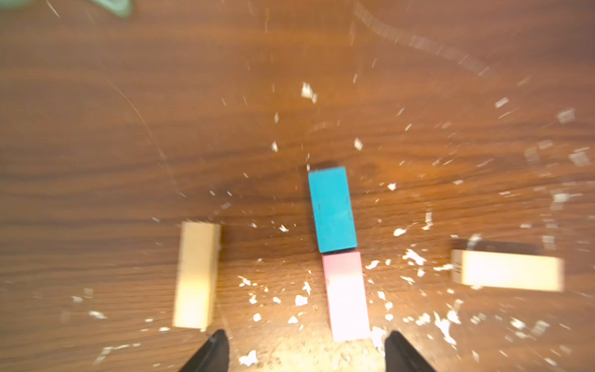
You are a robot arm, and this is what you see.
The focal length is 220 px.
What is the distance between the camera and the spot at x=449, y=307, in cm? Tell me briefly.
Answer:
In camera coordinates, the spot at x=449, y=307 has a depth of 17.5cm.
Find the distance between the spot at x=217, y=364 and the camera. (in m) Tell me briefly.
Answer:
The distance from the camera to the spot at x=217, y=364 is 0.076m.
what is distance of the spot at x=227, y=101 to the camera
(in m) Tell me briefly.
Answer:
Measured from the camera, the spot at x=227, y=101 is 0.199m away.
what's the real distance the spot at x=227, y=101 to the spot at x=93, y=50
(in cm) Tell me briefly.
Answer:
Going straight from the spot at x=227, y=101 to the spot at x=93, y=50 covers 12.4cm.
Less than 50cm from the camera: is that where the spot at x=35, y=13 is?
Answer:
Yes.
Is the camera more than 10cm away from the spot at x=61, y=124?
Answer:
Yes.
